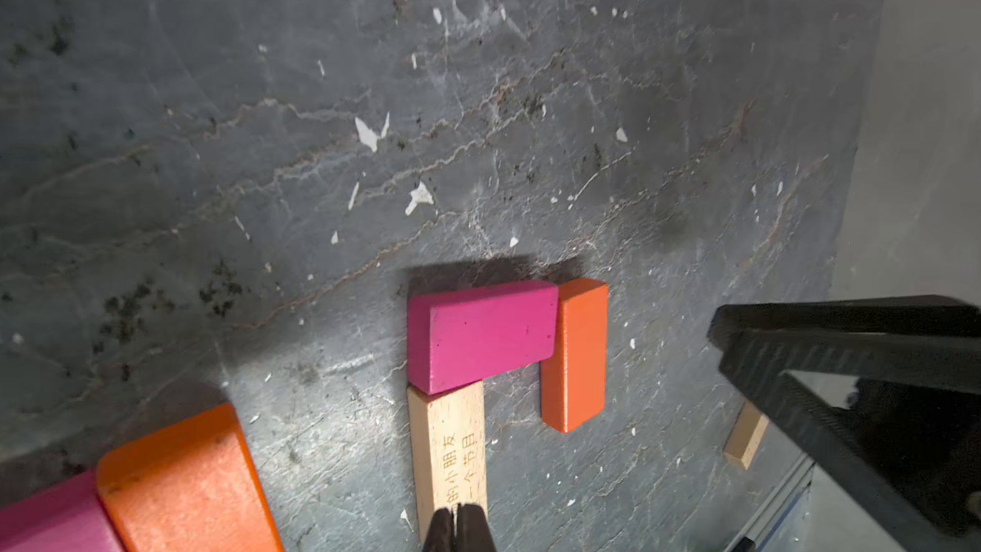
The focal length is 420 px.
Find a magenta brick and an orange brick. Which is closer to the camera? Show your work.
Magenta brick: pixel (478, 331), depth ≈ 13.9 cm
Orange brick: pixel (178, 484), depth ≈ 9.5 cm
Comparison: 9.5 < 13.9
Answer: orange brick
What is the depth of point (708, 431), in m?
0.32
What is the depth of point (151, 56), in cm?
8.8
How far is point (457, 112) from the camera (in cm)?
13.4
